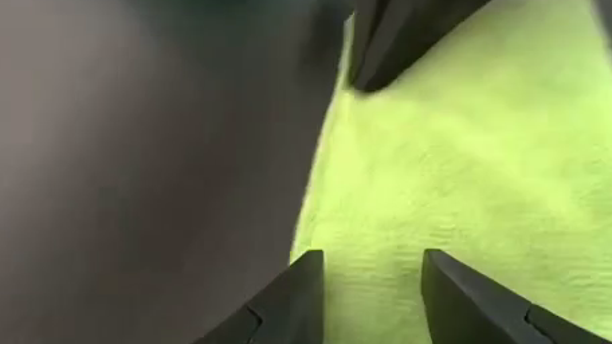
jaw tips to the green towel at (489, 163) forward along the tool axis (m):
0.043
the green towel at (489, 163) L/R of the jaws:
right
